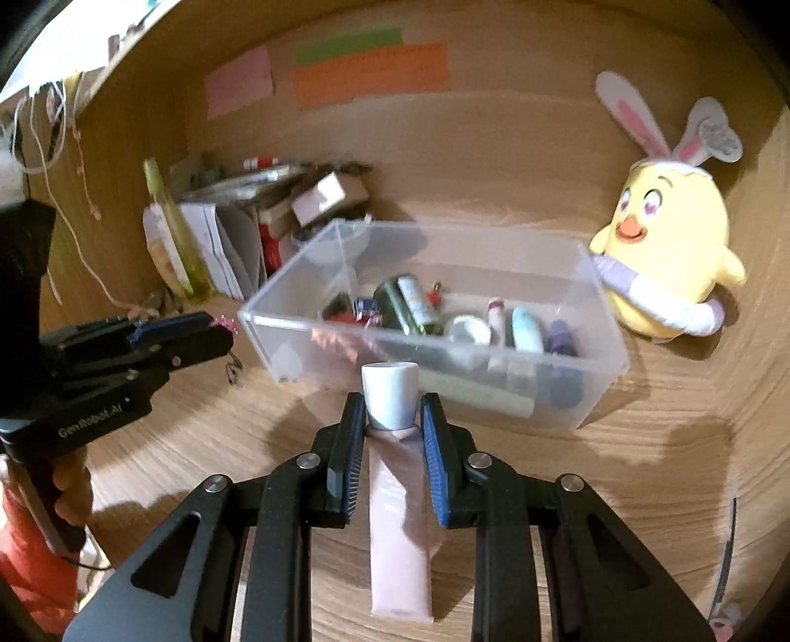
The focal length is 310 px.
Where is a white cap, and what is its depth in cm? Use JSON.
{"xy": [390, 395], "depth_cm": 10.6}
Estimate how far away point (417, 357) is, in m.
0.178
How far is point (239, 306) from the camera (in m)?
0.357
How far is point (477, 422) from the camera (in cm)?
20.5
